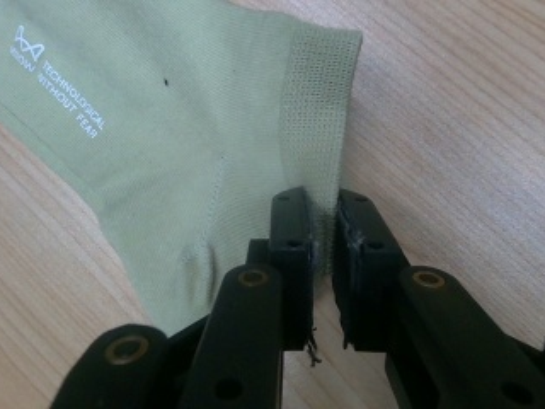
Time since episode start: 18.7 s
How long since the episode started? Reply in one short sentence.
It has been 18.7 s since the episode started.
Am I right that the sock seen at (177, 109) is closer to the camera than the spot at (411, 300), or not?
No
How far away from the viewer does the spot at (24, 351) sit? Tell me briefly.
128 mm, roughly.
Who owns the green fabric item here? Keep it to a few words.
Can't tell from the photo.
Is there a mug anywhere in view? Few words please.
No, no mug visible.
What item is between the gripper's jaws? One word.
Sock
